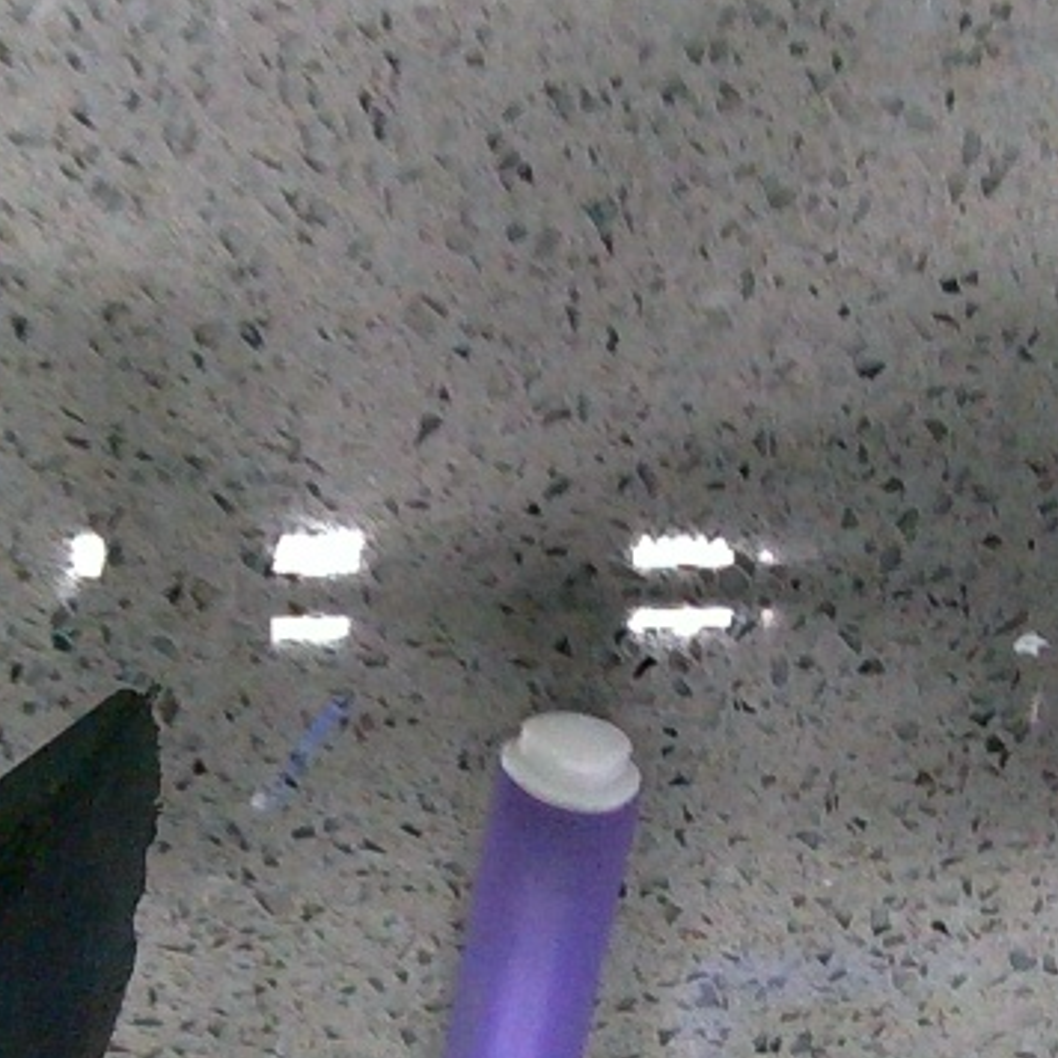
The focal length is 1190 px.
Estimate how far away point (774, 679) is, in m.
0.127
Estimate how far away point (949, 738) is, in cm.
12.9
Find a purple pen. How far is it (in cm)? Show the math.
Position in the image: (563, 821)
Opposite edges: (466, 934), (600, 963)
Size in the image = sqrt((600 - 466)^2 + (963 - 934)^2) = 137 px
Actual size: about 1.4 cm
Depth = focal length * actual size / size in the image = 1190 * 1.4 / 137 = 12.2 cm
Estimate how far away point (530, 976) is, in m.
0.122
